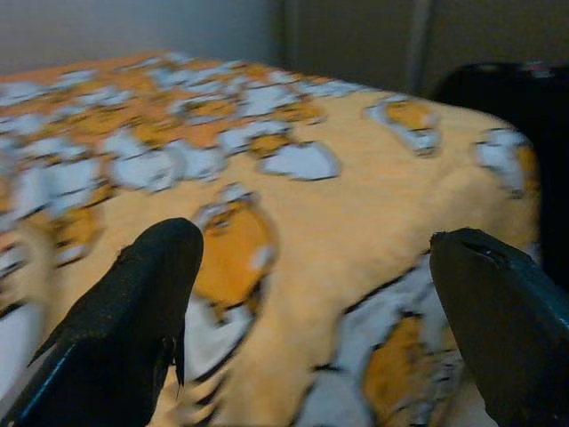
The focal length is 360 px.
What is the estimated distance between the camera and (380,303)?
1.234ft

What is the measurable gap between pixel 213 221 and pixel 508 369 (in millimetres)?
379

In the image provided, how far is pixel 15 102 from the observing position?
852 mm

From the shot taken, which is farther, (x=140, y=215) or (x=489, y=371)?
(x=140, y=215)

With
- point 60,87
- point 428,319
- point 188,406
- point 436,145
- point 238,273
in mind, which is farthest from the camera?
point 60,87

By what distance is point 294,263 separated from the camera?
36.3cm

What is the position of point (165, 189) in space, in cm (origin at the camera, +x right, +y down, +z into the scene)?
(-16.9, -3.4, 50.2)

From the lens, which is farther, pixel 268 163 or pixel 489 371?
pixel 268 163

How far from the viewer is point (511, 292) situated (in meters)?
0.070

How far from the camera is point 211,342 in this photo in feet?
1.004

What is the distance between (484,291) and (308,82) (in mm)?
904

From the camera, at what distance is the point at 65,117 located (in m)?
0.763

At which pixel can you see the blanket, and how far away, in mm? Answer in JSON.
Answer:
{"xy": [302, 231], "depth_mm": 414}

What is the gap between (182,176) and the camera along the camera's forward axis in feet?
1.737

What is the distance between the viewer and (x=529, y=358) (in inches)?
2.55

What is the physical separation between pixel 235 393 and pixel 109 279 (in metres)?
0.242

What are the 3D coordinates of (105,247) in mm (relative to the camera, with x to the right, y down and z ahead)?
(-204, 38, 405)
